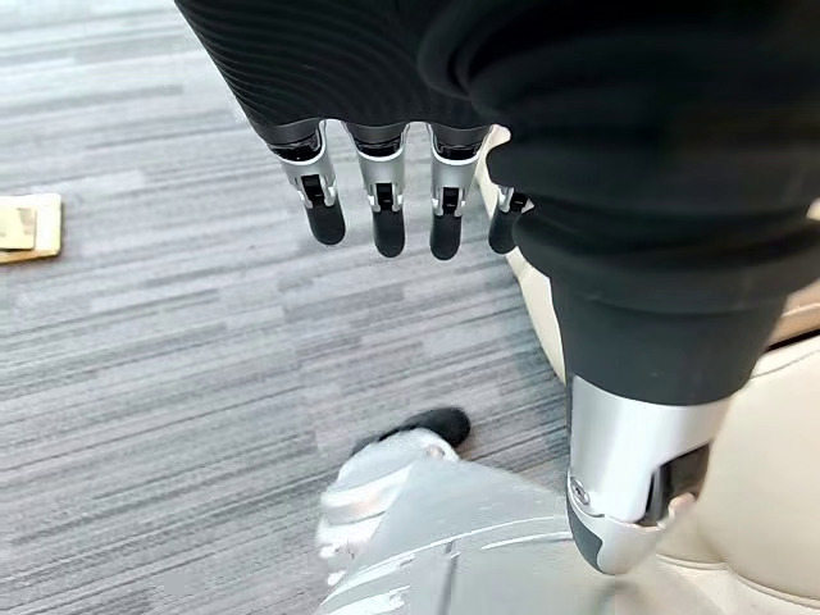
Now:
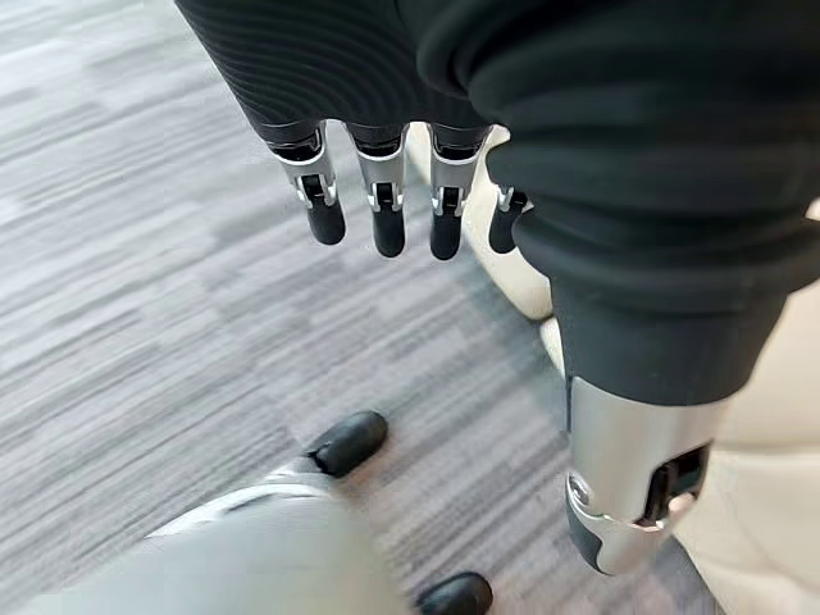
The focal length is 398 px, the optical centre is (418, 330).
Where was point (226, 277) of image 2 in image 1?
[298, 281]
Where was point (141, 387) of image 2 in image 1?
[199, 360]
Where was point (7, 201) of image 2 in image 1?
[136, 173]
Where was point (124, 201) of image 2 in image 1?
[232, 197]
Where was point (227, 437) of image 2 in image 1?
[258, 426]
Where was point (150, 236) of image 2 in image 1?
[245, 231]
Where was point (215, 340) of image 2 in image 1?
[274, 335]
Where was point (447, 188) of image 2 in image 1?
on the gripper
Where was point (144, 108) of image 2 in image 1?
hidden
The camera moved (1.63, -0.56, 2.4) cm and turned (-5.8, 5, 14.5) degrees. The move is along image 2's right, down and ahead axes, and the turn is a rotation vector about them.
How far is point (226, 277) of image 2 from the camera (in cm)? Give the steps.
In image 1: (298, 281)
Lens distortion: small
Corrected for the turn = (298, 281) rotated by (5.8, -5, -14.5) degrees = (243, 275)
Parallax in x = 243 - 226 = 17 px
Pixels from centre = 243 - 418 = -175 px
Depth = (focal length * move right - pixels from centre * move ahead) / parallax = (398 * 1.63 - (-175) * 2.4) / 17 = (648.74 - (-420)) / 17 = 1068.74 / 17 = 62.9 cm
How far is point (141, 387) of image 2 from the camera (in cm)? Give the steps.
In image 1: (199, 360)
Lens distortion: small
Corrected for the turn = (199, 360) rotated by (5.8, -5, -14.5) degrees = (164, 381)
Parallax in x = 164 - 141 = 23 px
Pixels from centre = 164 - 418 = -254 px
Depth = (focal length * move right - pixels from centre * move ahead) / parallax = (398 * 1.63 - (-254) * 2.4) / 23 = (648.74 - (-609.6)) / 23 = 1258.34 / 23 = 54.7 cm
